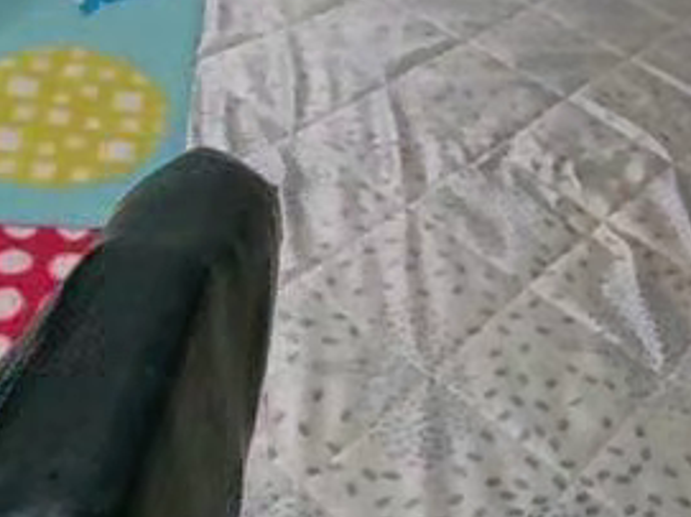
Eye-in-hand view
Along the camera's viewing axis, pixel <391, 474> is 0.544 m out.
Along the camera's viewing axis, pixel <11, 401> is 0.067 m out.
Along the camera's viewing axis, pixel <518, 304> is 0.641 m out.
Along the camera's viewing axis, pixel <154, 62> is 0.735 m out.
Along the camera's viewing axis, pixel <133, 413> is 0.065 m out.
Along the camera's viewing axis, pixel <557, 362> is 0.613 m out.
